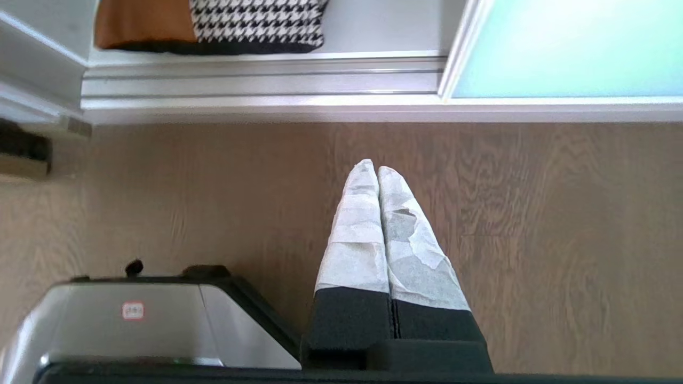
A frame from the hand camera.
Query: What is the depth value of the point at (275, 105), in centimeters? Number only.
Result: 67.4
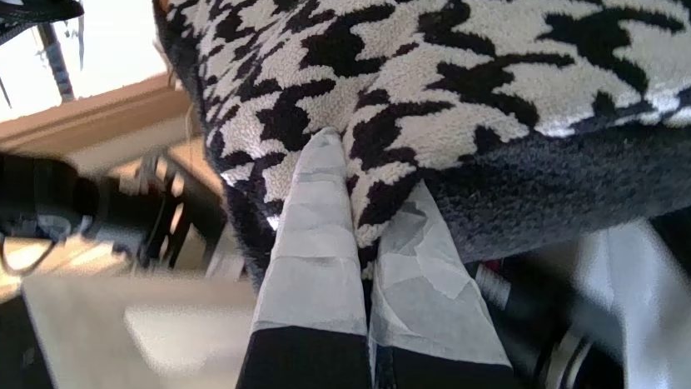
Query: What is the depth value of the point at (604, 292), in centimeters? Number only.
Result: 44.3
